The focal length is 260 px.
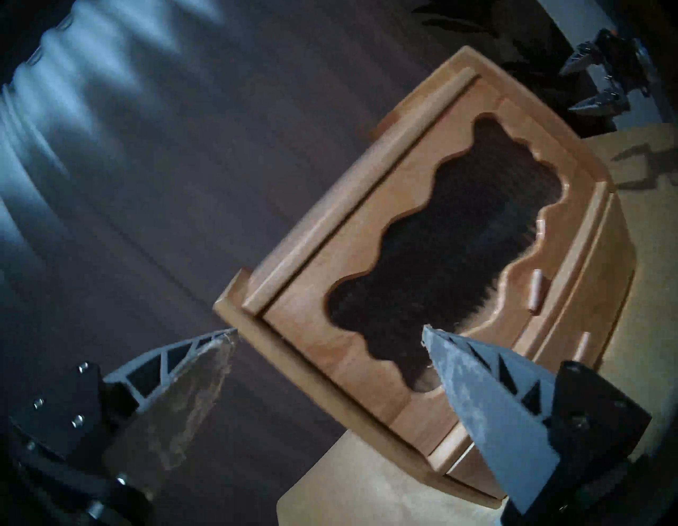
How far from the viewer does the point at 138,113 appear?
84.5 cm

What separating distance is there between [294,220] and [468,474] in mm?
910

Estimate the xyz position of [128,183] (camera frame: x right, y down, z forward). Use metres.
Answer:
(-0.772, -0.293, 0.857)

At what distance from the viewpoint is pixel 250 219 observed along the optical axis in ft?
3.139

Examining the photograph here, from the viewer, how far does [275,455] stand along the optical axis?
101.2 centimetres

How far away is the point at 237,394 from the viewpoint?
0.962 metres

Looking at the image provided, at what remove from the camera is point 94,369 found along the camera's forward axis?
0.164ft

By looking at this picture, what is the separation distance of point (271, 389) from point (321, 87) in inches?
48.19

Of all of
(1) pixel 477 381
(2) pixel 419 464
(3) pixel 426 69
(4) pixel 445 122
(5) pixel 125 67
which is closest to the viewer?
(1) pixel 477 381

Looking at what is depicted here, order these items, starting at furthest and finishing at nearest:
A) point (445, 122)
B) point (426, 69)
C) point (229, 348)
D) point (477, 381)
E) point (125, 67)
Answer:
point (426, 69) → point (125, 67) → point (445, 122) → point (229, 348) → point (477, 381)

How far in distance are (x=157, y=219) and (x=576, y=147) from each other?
114.6 centimetres

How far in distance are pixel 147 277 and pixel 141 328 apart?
0.644 ft

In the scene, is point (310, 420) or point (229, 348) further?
point (310, 420)

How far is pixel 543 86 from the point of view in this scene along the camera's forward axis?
92.6 cm

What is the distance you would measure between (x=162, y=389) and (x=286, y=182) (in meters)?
0.984

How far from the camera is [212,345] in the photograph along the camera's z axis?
0.283 feet

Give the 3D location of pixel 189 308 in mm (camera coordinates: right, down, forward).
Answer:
(-544, 176, 925)

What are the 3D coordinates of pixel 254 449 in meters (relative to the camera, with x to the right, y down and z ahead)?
(-0.339, 0.791, 0.989)

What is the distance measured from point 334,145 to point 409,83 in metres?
0.466

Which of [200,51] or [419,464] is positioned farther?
[200,51]

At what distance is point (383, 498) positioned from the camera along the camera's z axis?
369mm

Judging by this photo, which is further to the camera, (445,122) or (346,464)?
(346,464)

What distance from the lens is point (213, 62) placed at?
0.887 m
